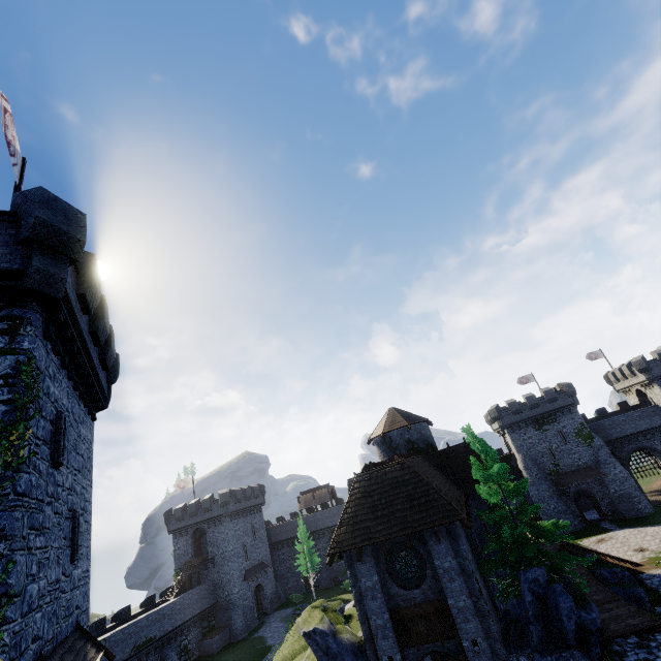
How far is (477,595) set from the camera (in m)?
14.6

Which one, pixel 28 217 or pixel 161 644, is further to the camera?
pixel 161 644

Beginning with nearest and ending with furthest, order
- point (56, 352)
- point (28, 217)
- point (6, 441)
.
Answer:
1. point (6, 441)
2. point (28, 217)
3. point (56, 352)

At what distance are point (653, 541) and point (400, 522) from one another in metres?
32.9

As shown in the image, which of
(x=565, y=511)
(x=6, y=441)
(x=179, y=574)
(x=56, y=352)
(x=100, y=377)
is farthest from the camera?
(x=179, y=574)

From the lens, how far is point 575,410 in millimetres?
46500

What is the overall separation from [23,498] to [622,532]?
170ft

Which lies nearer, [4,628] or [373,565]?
[4,628]

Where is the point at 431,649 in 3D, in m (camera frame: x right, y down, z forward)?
(4.45, 14.08, 14.61)

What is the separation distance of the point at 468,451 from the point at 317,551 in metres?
40.4

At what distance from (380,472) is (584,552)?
20.0m

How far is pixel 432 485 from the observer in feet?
55.7

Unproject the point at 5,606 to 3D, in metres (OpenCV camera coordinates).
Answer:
(-5.98, 5.09, 6.09)

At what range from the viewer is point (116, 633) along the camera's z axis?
32.2m

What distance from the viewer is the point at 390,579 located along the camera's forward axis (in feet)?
52.6

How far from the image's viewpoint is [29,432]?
24.6 ft

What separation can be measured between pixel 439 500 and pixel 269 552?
48329 millimetres

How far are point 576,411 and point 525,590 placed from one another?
41307 millimetres

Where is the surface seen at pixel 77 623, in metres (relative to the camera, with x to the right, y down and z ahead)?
(-8.37, 9.71, 10.96)

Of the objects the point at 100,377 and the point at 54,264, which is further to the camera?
the point at 100,377

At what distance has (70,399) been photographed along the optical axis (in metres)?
11.8

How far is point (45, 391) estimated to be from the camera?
360 inches

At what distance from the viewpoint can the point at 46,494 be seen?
8781 mm
